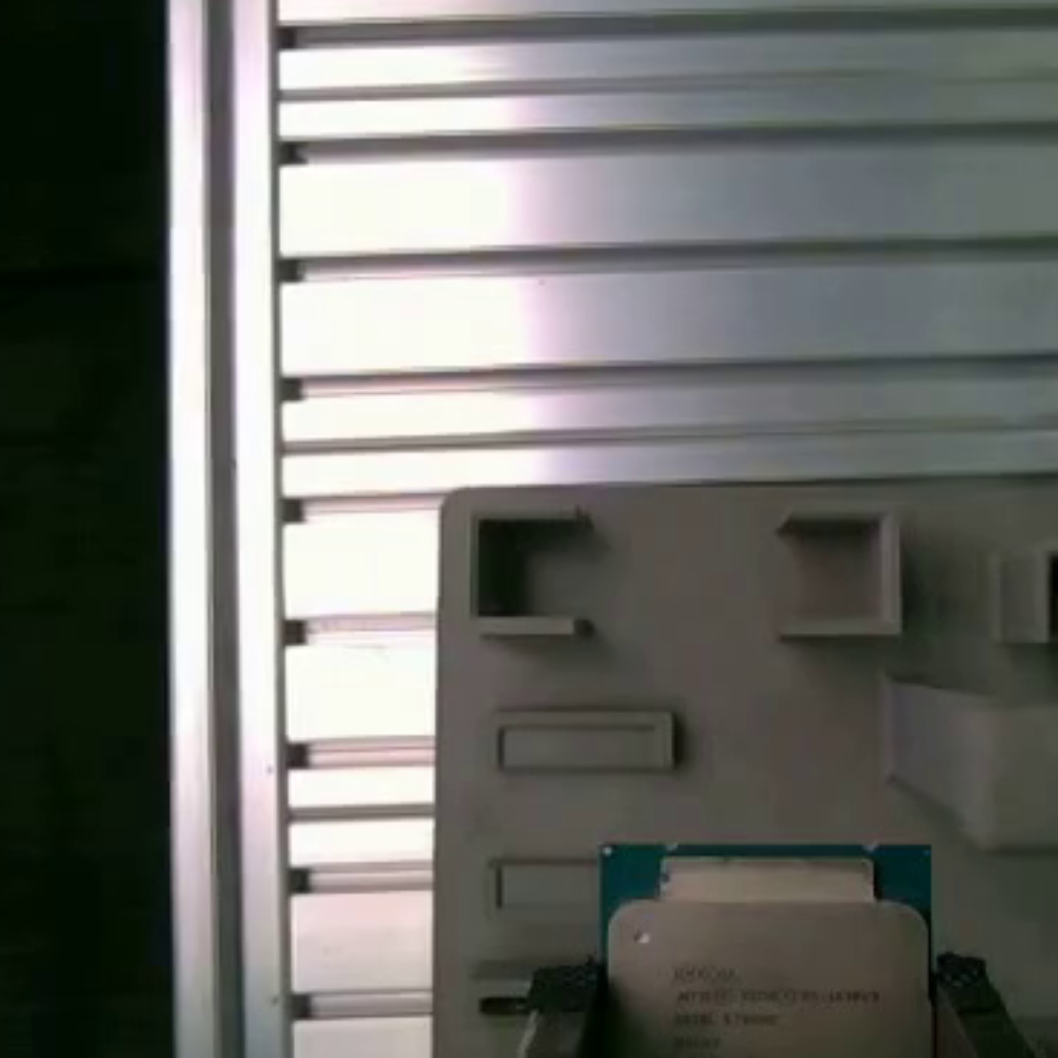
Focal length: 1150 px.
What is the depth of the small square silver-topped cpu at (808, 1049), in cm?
15.0
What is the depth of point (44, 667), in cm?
119.3
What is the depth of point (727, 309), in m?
0.379
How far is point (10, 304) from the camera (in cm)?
121.2
